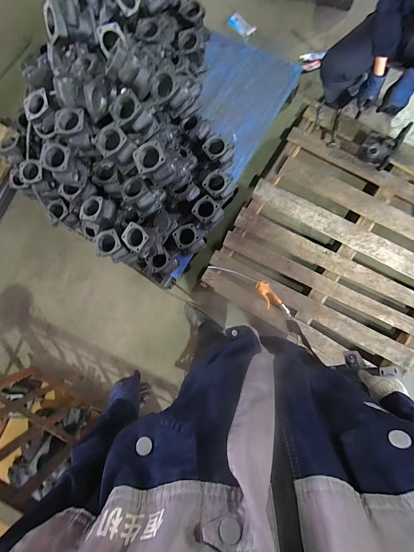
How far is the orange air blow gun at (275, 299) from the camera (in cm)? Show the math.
Endpoints: (261, 281), (289, 317)
Real size ≈ 20.5 cm
Size in pixels = √((289 - 261)² + (317 - 281)²) = 46 px
Focal length ≈ 270 px
Depth = focal length · real size / size in pixels = 270 · 20.5 / 46 = 120.3 cm
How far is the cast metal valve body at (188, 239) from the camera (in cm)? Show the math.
Endpoints: (180, 226), (198, 251)
Real size ≈ 14.1 cm
Size in pixels = √((198 - 180)² + (251 - 226)²) = 31 px
Depth = focal length · real size / size in pixels = 270 · 14.1 / 31 = 122.8 cm
